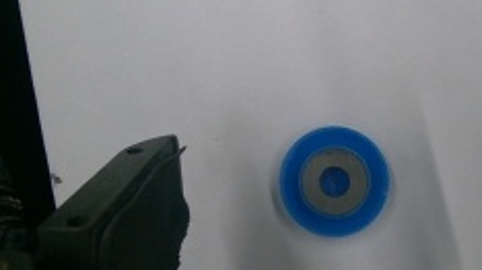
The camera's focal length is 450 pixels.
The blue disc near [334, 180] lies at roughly 12.1 cm from the camera.
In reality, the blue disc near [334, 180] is 2.9 cm wide.
